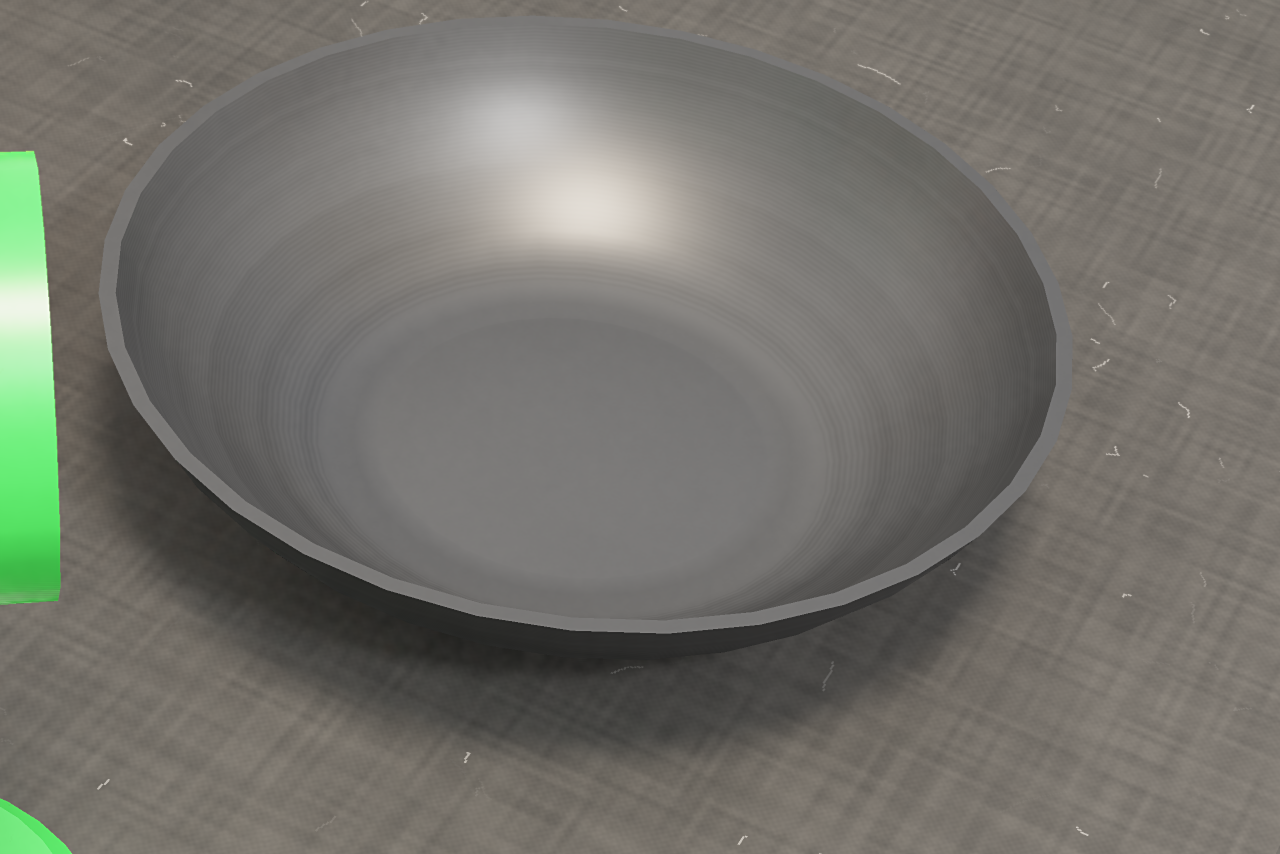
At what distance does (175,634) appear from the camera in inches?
21.09

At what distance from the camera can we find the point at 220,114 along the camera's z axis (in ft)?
1.919

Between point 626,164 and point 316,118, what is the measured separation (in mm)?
65

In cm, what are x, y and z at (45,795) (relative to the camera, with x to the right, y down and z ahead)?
(-9.9, 6.1, 50.4)

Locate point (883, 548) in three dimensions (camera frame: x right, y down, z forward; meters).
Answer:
(0.044, 0.022, 0.548)

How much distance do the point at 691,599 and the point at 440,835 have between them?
0.232ft

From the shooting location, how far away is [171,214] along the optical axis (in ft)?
1.871

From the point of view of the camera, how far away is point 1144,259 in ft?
2.133

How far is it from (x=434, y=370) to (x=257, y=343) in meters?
0.036

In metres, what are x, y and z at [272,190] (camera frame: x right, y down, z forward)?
(-0.072, -0.046, 0.594)

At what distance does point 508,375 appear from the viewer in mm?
592

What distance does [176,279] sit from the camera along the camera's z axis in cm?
56.6

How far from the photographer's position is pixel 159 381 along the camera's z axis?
0.540 metres

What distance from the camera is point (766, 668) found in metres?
0.545

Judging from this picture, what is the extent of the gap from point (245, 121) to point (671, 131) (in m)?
0.090

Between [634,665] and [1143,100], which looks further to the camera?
[1143,100]

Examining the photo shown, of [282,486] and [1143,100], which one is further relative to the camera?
[1143,100]

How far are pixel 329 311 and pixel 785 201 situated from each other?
0.096 metres

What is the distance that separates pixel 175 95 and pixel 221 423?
12.9 cm

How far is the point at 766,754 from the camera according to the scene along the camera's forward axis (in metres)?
0.529
